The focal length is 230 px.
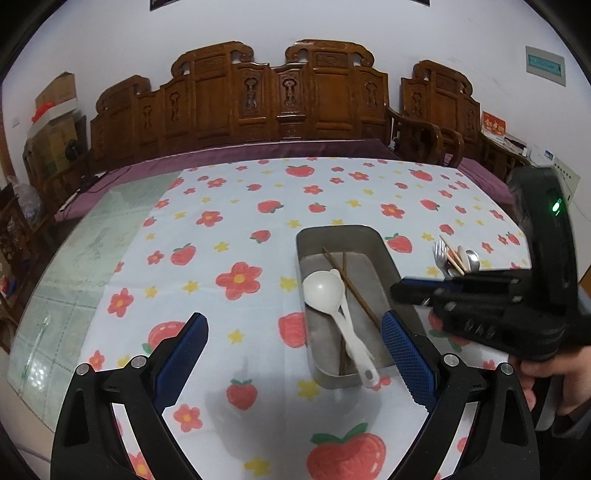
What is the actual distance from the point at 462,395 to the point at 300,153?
3.615ft

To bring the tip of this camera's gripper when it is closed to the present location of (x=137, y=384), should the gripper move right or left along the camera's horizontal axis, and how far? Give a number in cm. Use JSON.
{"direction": "left", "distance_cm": 5.4}

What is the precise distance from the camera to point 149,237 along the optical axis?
1.333 feet

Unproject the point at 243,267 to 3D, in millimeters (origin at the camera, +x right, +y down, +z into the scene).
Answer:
(-80, 25, 345)

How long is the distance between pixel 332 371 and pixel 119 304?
33.8 cm

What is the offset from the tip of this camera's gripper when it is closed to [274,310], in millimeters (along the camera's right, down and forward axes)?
(-27, 42, 158)

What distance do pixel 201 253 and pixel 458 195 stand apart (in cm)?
68.4

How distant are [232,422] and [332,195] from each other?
465mm

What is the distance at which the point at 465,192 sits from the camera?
545mm

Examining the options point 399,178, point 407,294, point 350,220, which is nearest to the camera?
point 407,294

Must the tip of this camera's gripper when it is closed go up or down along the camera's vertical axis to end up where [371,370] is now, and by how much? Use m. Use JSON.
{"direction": "down", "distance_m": 0.078}

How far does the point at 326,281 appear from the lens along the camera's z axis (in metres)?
0.293

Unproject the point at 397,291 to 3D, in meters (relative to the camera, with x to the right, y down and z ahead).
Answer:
(0.088, 0.035, 0.181)

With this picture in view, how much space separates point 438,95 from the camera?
39.76 inches

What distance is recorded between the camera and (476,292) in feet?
0.474

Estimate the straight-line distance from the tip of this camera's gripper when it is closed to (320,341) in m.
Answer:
0.145

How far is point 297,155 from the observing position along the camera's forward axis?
994 mm

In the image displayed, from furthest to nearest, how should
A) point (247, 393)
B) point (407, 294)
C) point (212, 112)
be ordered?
1. point (212, 112)
2. point (247, 393)
3. point (407, 294)

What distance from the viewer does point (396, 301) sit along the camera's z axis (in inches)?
7.13

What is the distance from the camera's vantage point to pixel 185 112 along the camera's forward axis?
107.7 cm

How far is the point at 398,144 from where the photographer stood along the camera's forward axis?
1034 mm

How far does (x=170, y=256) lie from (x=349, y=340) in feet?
1.066

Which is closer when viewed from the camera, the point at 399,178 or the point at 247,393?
the point at 247,393

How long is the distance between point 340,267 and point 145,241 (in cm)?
38.5

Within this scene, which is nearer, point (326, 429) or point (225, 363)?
point (326, 429)

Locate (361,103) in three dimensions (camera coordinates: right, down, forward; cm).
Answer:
(38.8, -87.0, 109.2)
